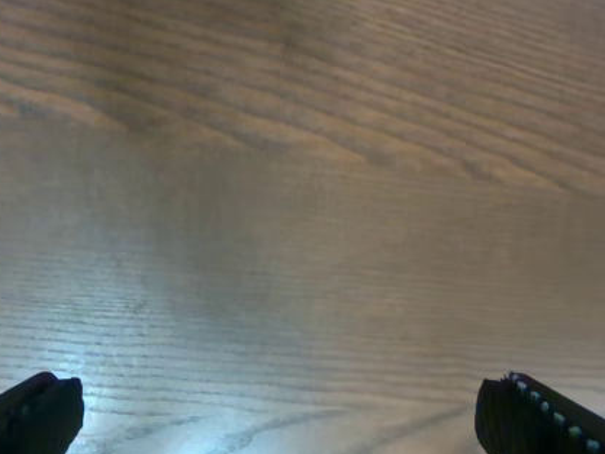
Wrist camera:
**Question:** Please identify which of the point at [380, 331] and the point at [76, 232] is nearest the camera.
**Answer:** The point at [76, 232]

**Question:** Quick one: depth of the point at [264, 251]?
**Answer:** 12 in

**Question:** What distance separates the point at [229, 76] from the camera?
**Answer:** 12 in

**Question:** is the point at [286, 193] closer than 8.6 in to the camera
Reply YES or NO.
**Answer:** NO

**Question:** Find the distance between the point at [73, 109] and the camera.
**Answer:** 11 in

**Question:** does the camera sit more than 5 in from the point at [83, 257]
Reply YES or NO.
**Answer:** YES

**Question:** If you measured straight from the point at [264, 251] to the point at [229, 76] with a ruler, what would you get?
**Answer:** 5 in

